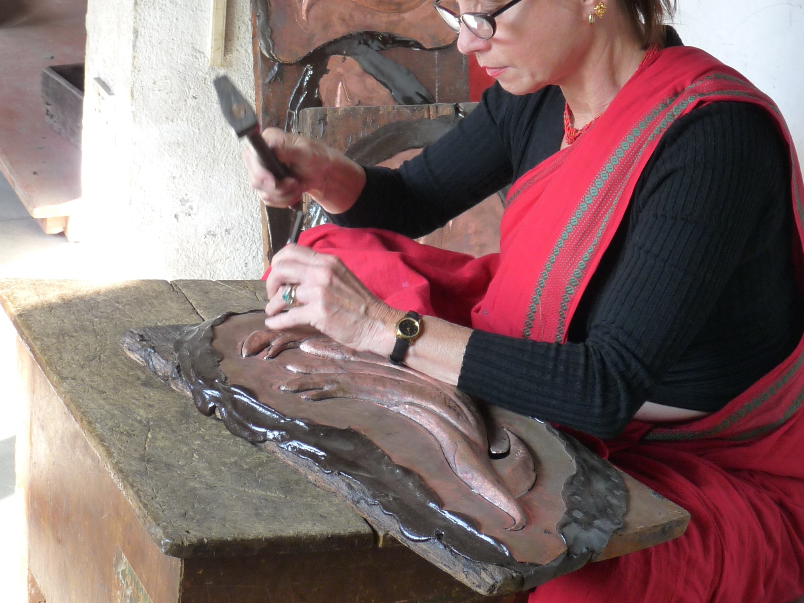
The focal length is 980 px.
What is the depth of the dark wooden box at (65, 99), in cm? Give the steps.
Edges: (77, 63), (75, 145)
True span ≈ 34.3 cm
Apparent span = √((77 − 75)² + (145 − 63)²) = 82 px
Depth = focal length × true span / apparent span = 980 × 34.3 / 82 = 409.9 cm
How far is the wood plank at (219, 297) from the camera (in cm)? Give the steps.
Edges: (171, 284), (264, 284)
True span ≈ 17.1 cm
Apparent span = 264 − 171 = 93 px
Depth = focal length × true span / apparent span = 980 × 17.1 / 93 = 180.2 cm
